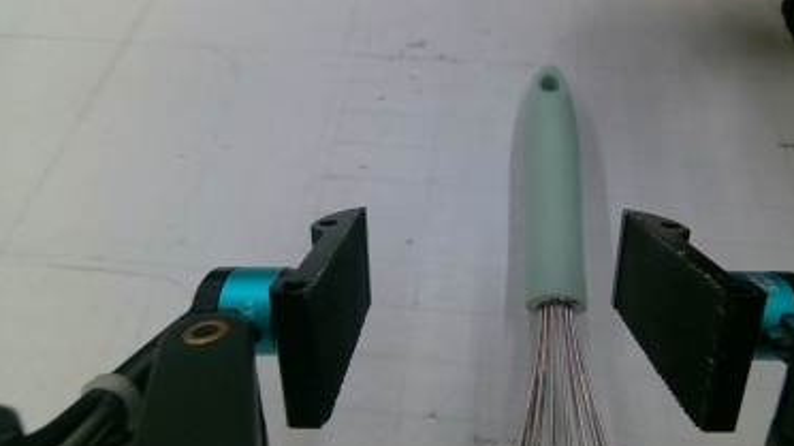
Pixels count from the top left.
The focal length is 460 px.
Input: Does the width of the green handle exceed 0.01 meters? Yes or no?
Output: yes
Input: Estimate the distance from the camera to the green handle. A rough figure will do.
Output: 0.17 meters
